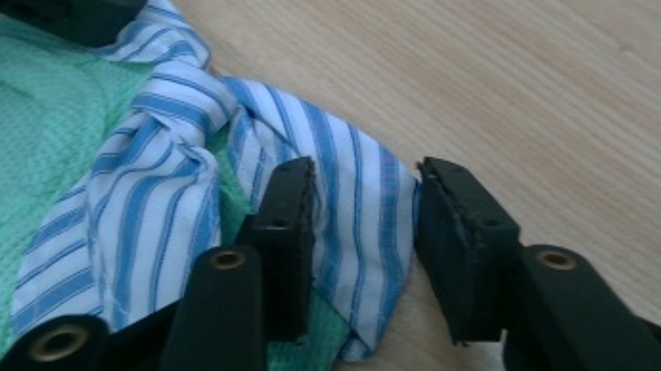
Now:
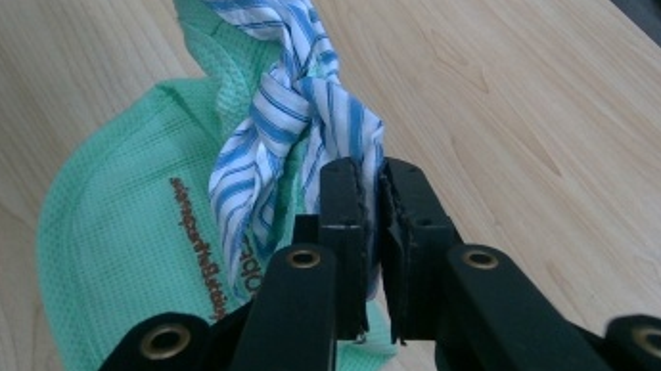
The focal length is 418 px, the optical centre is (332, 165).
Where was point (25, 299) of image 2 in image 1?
out of view
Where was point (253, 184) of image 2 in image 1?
moved
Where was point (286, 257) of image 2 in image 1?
on the gripper
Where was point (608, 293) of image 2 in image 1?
out of view
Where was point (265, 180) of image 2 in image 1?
moved
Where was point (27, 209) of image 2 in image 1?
out of view
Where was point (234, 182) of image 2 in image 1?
moved
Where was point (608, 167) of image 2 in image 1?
out of view
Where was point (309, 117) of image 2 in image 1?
moved
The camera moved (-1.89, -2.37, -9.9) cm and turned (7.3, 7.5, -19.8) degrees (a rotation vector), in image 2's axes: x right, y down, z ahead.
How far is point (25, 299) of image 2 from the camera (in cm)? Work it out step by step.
Match in image 1: out of view, so can't triangulate
Depth ~ 17.4 cm
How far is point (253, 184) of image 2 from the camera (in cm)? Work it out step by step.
Match in image 1: it moved, so can't triangulate
Depth ~ 10.6 cm
